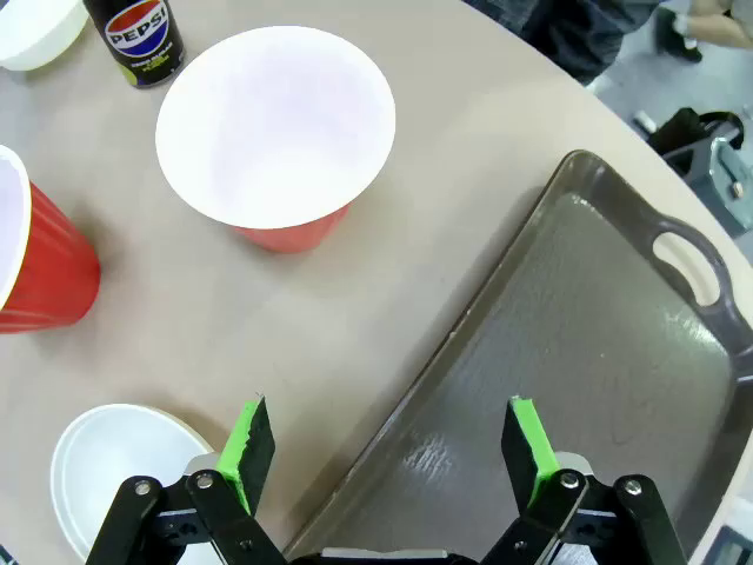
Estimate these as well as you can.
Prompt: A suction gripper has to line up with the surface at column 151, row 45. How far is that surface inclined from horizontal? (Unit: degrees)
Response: 87 degrees.

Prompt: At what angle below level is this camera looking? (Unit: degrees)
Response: 78 degrees.

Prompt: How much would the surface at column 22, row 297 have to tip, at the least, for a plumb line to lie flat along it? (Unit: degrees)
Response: 13 degrees.

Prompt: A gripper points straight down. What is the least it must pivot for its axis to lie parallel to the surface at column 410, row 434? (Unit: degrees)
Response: 89 degrees.

